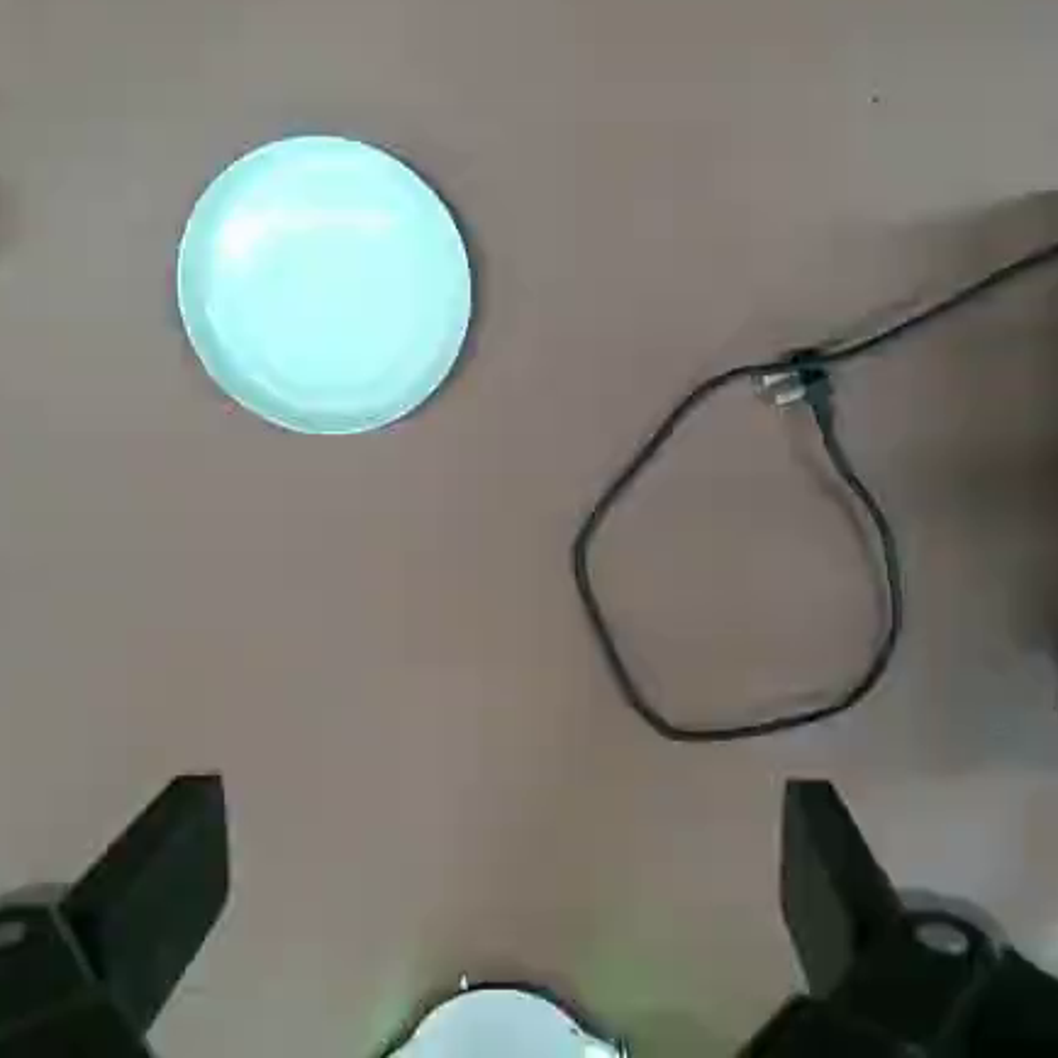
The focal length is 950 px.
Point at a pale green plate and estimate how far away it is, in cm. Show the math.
Location: (325, 301)
Edges: (325, 137), (325, 432)
Size in the image = 432 - 137 = 295 px
Real size ≈ 18.5 cm
Depth = focal length × real size / size in the image = 950 × 18.5 / 295 = 59.6 cm
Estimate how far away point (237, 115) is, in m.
0.588
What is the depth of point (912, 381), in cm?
63.4
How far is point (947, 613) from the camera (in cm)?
67.5
